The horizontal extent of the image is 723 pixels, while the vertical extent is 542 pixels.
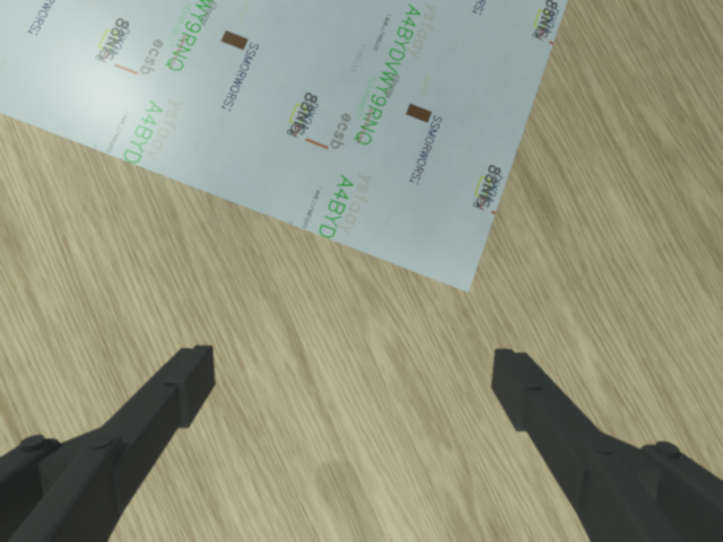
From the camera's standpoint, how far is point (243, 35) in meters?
0.249

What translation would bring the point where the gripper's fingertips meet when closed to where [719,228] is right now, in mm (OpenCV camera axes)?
(206, -58, 98)

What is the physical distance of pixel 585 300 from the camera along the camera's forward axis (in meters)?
0.246

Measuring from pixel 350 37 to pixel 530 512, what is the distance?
27.0cm

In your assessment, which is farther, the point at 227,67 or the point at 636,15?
the point at 636,15

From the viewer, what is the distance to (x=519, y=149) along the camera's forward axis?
254 mm

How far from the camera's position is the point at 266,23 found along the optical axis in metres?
0.250

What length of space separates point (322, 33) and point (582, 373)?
233mm

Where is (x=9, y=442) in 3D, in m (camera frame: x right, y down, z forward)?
(-0.167, 0.081, 0.216)

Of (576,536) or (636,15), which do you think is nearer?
(576,536)

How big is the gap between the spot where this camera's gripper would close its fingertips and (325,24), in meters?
0.196

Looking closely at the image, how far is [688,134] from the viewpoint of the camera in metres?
0.263

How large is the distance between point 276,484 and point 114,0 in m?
0.268

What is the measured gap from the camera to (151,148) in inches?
9.35

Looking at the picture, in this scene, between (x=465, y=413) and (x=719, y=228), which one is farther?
(x=719, y=228)

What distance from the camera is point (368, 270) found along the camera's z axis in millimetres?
239

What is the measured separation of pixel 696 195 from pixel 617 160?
0.050m

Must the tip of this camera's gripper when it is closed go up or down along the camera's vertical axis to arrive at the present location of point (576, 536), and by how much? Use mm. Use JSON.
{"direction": "down", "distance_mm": 102}

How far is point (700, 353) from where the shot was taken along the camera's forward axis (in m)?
0.248

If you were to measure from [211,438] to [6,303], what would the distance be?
0.121 m

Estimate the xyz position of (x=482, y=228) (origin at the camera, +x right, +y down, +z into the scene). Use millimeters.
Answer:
(66, -23, 246)

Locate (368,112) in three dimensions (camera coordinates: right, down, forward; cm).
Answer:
(0.4, -8.7, 24.9)

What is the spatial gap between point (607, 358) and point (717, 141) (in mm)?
145

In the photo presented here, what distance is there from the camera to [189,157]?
0.782ft

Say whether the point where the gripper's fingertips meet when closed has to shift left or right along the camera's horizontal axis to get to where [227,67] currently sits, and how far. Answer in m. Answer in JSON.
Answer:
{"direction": "left", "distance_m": 0.070}
